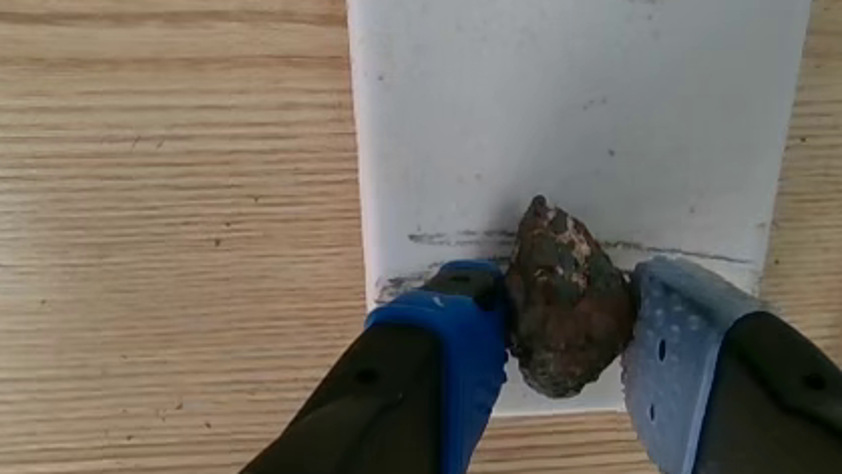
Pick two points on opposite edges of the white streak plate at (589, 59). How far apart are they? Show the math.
Physical size ≈ 5.8 cm
Edges: (352, 49), (800, 49)
Apparent size = 800 − 352 = 448 px
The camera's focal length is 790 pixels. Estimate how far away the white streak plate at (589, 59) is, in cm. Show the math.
Depth = focal length × physical size ÷ apparent size = 790 × 5.8 ÷ 448 = 10.2 cm
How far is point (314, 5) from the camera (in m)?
0.105
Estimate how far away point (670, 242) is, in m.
0.115
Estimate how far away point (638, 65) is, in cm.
10.1
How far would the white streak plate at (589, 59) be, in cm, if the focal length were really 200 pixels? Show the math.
Depth = focal length × physical size ÷ apparent size = 200 × 5.8 ÷ 448 = 2.6 cm
